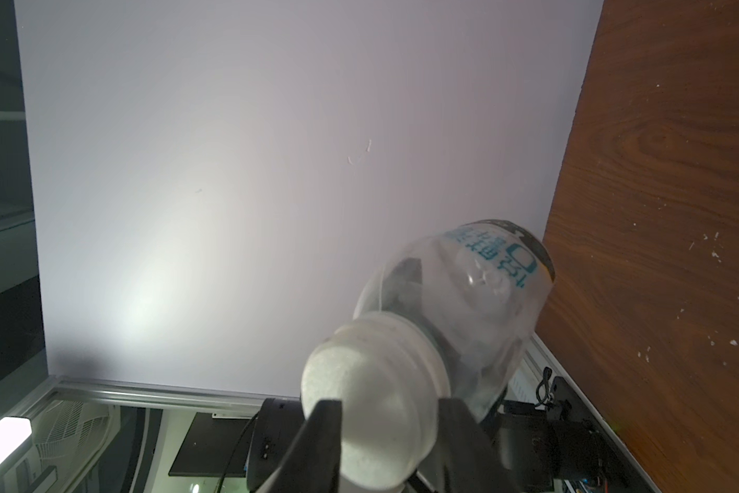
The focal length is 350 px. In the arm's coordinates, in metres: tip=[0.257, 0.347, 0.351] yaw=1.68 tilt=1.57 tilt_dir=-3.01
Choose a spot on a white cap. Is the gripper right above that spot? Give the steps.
White cap: at (393, 415)
Spot straight below the gripper: (376, 418)
Offset right in the image ≈ 0.007 m
Offset up in the image ≈ -0.004 m
Image right, in the arm's axes = (cos(yaw), sin(yaw)) = (cos(1.68), sin(1.68)) = (-0.109, 0.994)
Image up, in the arm's axes = (-sin(yaw), cos(yaw)) = (-0.994, -0.109)
Move = offset right × image right + offset up × image up = 0.007 × (-0.109, 0.994) + (-0.004) × (-0.994, -0.109) = (0.003, 0.007) m
Target = tip + move = (0.257, 0.347) + (0.003, 0.007) = (0.260, 0.354) m
Distance to move = √(0.003² + 0.007²) = 0.008 m
Lined up (within 0.02 m)? 0.008 < 0.02, so yes
